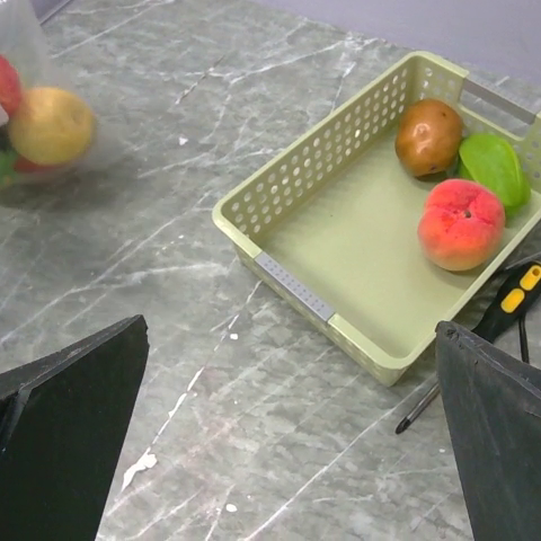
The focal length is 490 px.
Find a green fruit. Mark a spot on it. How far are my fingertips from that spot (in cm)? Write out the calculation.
Where the fingertips would meet: pixel (287, 330), depth ≈ 14.9 cm
Green fruit: pixel (488, 168), depth ≈ 46.9 cm
Forward = object depth - fingertip depth = 46.9 - 14.9 = 32.0 cm
Right of the fingertips ≈ 18.1 cm
Down from the fingertips ≈ -11.5 cm
Distance = √(forward² + right² + down²) = √(32.0² + 18.1² + (-11.5)²) = 38.5 cm
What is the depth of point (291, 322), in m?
0.451
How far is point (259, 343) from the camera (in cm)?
44.3
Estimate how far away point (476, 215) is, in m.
0.420
